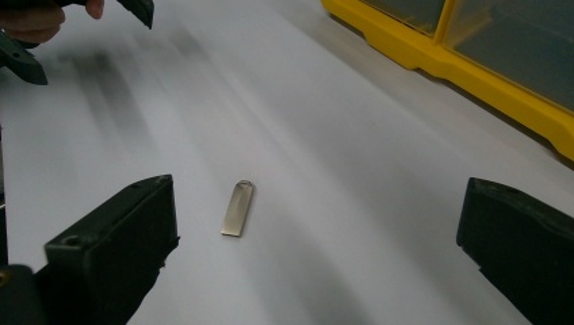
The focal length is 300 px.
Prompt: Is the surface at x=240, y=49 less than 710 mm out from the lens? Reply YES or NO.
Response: YES

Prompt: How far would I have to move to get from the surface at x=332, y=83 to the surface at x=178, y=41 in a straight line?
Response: 189 mm

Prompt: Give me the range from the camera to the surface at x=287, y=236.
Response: 179 mm

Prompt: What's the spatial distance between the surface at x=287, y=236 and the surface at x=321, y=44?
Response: 197 mm

